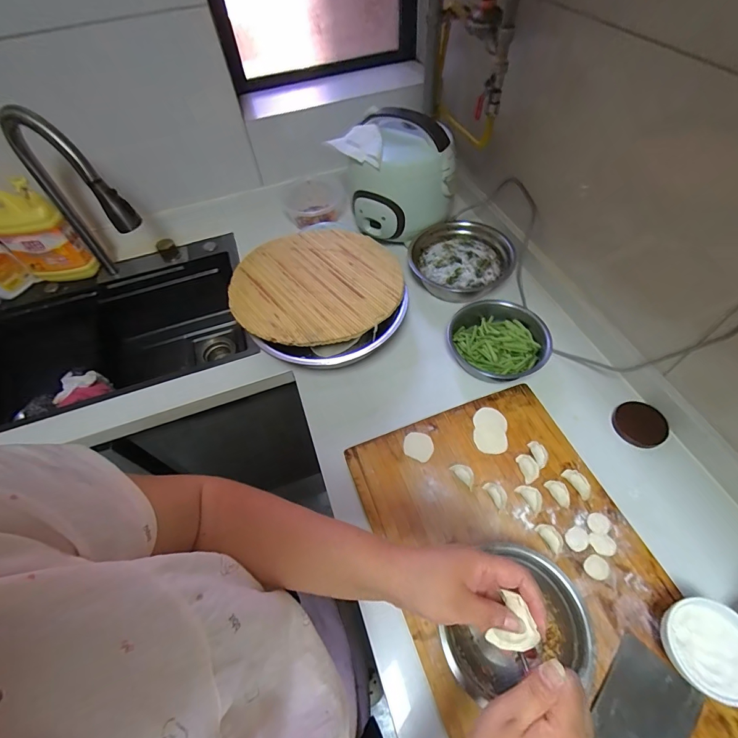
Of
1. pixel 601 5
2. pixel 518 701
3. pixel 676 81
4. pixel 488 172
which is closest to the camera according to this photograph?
pixel 518 701

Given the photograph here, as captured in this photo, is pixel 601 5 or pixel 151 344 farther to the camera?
pixel 151 344

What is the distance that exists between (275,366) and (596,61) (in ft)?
3.10

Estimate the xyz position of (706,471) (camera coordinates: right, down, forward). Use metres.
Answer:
(0.536, 0.163, 0.592)

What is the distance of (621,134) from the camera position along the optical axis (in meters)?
0.96

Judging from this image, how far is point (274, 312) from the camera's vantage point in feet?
2.35

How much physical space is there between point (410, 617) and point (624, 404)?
512 mm

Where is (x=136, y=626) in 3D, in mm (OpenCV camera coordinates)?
(-130, 144, 207)

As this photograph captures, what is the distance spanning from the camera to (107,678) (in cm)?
19.2

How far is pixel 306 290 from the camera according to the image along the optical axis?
0.74 m

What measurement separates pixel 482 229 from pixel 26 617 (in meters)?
0.93

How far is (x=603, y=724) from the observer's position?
426mm

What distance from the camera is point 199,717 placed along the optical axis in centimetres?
21.5

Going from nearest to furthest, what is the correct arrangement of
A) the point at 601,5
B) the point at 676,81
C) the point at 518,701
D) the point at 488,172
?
the point at 518,701
the point at 601,5
the point at 676,81
the point at 488,172

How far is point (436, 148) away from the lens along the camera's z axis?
79.3 centimetres

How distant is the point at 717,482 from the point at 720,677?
0.903ft

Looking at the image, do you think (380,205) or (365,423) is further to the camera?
(380,205)

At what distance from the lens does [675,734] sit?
424 millimetres

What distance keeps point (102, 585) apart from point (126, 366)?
40.17 inches

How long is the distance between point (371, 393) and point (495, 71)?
0.64 metres

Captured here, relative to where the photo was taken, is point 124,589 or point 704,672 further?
point 704,672

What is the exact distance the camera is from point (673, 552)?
540 mm

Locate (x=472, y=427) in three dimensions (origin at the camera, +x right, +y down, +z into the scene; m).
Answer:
(0.180, 0.101, 0.644)
